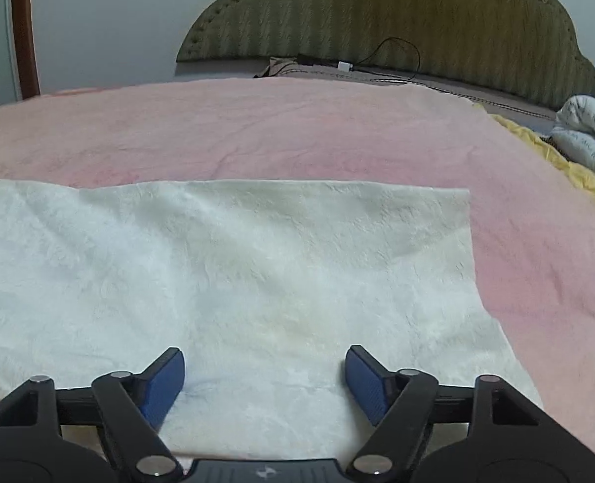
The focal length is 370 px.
Which one's further back, the spot at (272, 135) or the spot at (170, 52)?
Comparing the spot at (272, 135) with the spot at (170, 52), the object at greater depth is the spot at (170, 52).
Find a wide pale sheet. Give the pixel, then the depth in cm.
(219, 276), 18.1 centimetres
Please report the distance between the lens and the spot at (10, 116).
The z-distance from the camera to the spot at (10, 116) is 53.5 centimetres.
